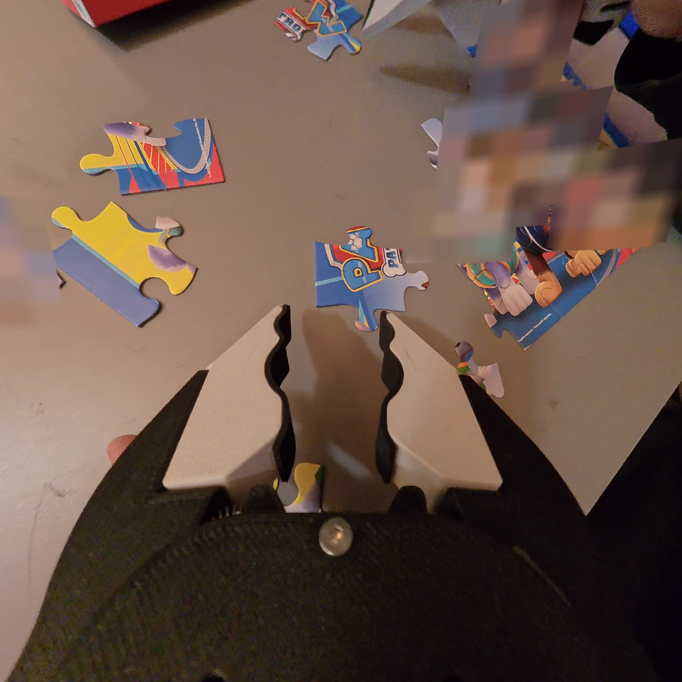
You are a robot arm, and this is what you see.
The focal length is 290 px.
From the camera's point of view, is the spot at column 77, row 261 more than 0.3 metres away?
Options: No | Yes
No
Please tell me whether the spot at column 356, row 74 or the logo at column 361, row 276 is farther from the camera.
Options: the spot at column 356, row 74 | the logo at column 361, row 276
the spot at column 356, row 74
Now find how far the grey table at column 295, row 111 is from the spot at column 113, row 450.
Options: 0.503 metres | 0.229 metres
0.229 metres
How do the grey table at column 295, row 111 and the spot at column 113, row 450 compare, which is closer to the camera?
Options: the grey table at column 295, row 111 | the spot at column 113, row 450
the spot at column 113, row 450
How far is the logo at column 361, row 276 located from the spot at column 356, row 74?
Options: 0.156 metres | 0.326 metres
0.156 metres
